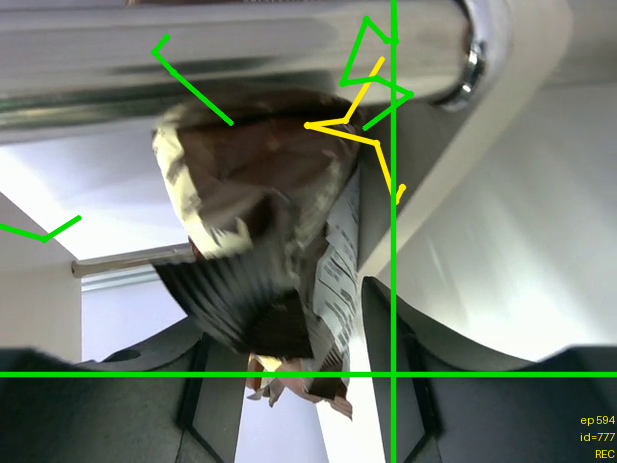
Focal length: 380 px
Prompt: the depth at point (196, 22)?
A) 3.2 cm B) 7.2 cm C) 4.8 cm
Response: B) 7.2 cm

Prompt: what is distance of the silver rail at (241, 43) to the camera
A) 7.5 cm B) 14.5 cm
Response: A) 7.5 cm

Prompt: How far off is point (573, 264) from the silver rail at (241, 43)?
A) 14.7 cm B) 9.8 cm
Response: A) 14.7 cm

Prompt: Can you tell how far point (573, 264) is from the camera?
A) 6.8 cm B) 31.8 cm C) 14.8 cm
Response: C) 14.8 cm

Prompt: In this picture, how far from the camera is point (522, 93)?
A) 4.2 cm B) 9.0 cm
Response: B) 9.0 cm

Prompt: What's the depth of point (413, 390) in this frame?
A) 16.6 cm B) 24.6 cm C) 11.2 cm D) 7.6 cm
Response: D) 7.6 cm

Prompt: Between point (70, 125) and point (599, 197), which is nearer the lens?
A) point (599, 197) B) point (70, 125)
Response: B) point (70, 125)

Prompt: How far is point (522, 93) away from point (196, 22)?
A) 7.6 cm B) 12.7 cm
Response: A) 7.6 cm

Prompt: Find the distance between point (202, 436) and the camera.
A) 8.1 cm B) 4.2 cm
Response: A) 8.1 cm

